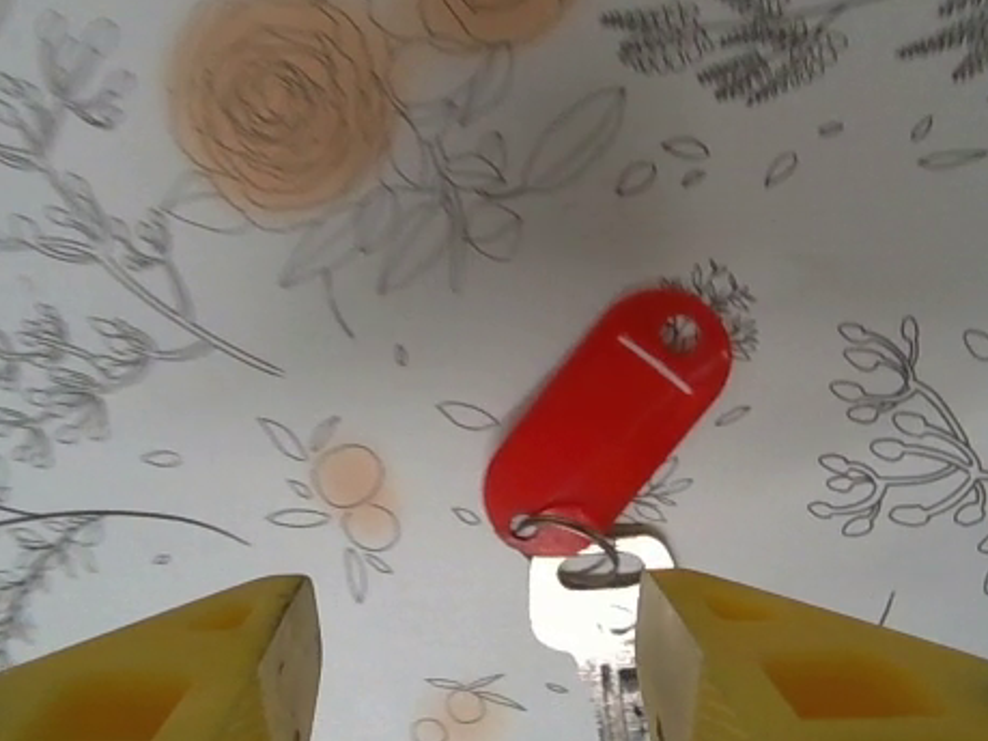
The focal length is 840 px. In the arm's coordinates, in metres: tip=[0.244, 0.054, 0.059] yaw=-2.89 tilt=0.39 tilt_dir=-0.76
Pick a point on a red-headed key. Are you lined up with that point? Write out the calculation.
Red-headed key: at (610, 414)
Where the gripper would land: (531, 477)
Offset right in the picture: about 0.012 m
Offset up in the picture: about 0.010 m
Picture right, in the arm's axes = (cos(yaw), sin(yaw)) = (cos(-2.89), sin(-2.89)) = (-0.969, -0.249)
Picture up, in the arm's axes = (-sin(yaw), cos(yaw)) = (0.249, -0.969)
Move = offset right * picture right + offset up * picture up = 0.012 * (-0.969, -0.249) + 0.010 * (0.249, -0.969) = (-0.009, -0.013) m
New position = tip + move = (0.244, 0.054) + (-0.009, -0.013) = (0.235, 0.041) m
Distance to move = sqrt((-0.009)^2 + (-0.013)^2) = 0.016 m
Lined up (within 0.02 m)? 0.016 < 0.02, so yes
